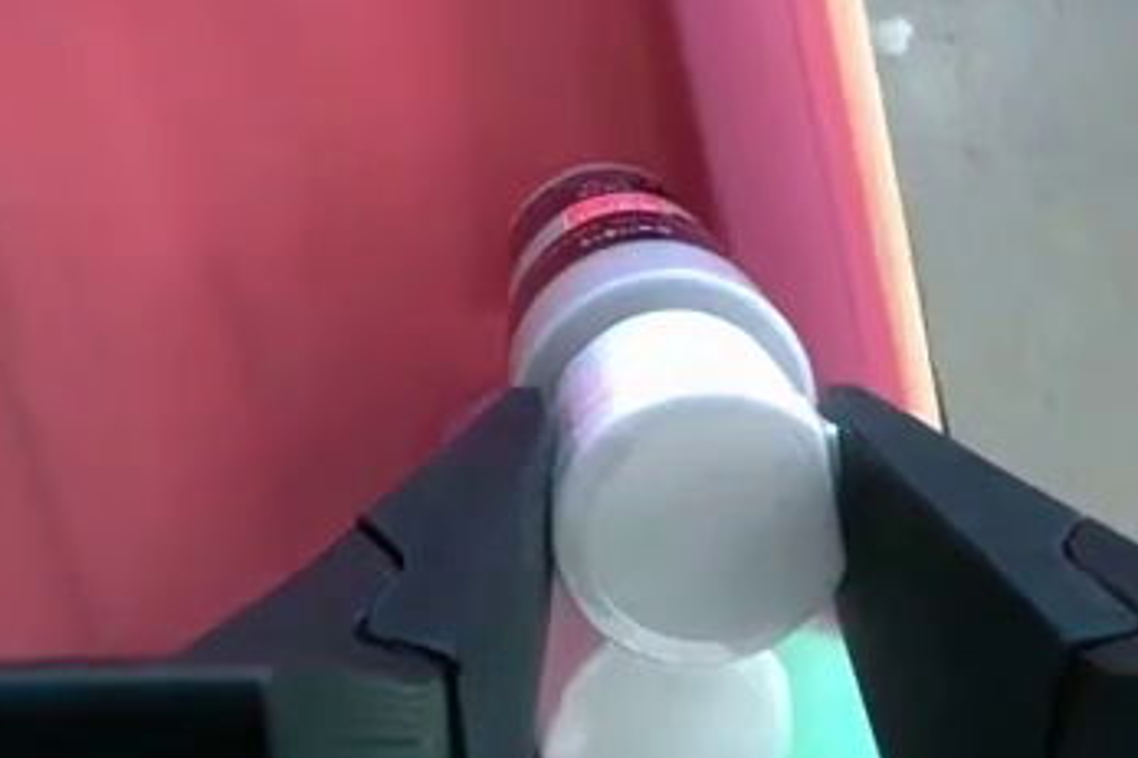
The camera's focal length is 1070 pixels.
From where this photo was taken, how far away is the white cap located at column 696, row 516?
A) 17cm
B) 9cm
B
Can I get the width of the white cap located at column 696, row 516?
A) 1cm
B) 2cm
B
